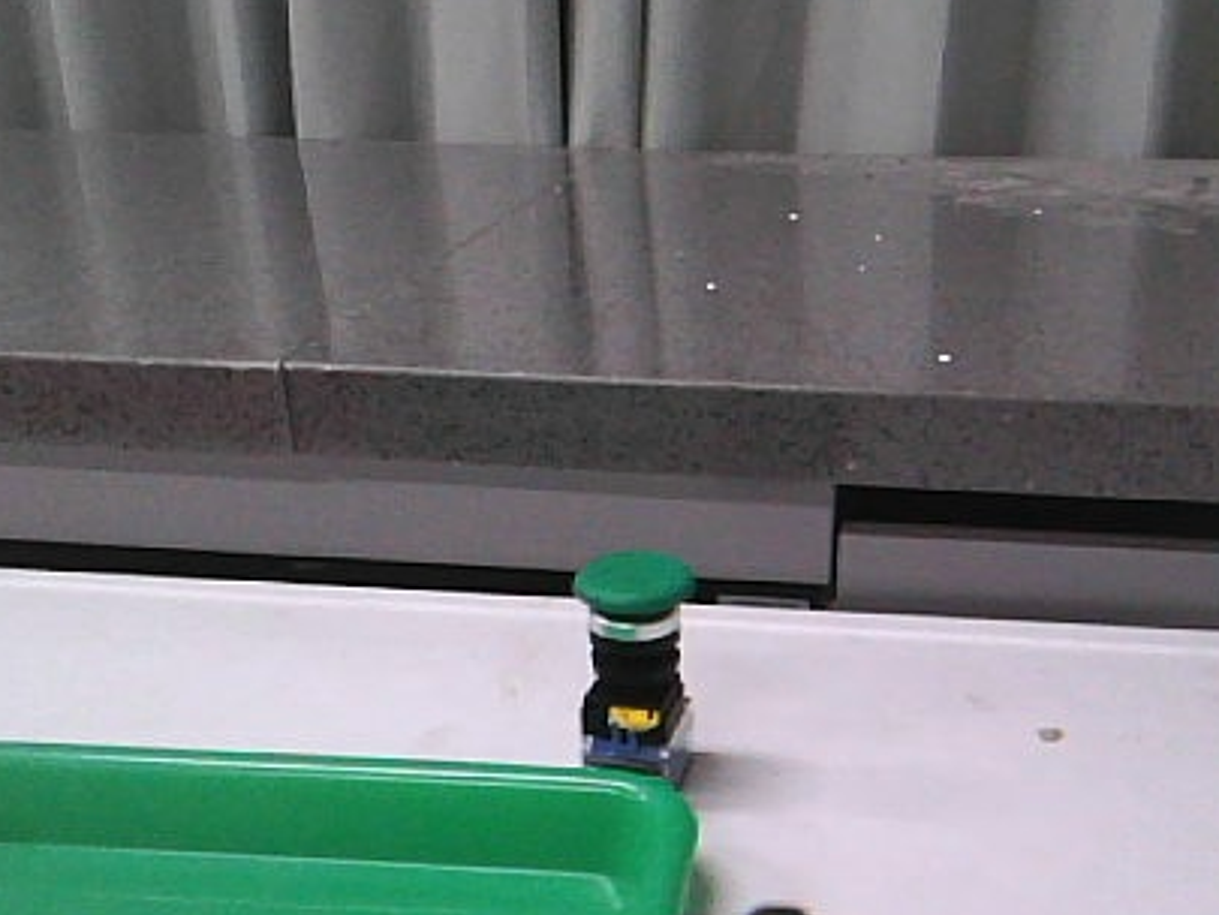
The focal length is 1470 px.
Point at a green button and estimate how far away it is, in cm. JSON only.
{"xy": [642, 582], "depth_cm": 45.5}
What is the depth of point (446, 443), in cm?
59.7
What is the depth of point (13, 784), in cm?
45.5
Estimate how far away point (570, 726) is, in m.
0.52
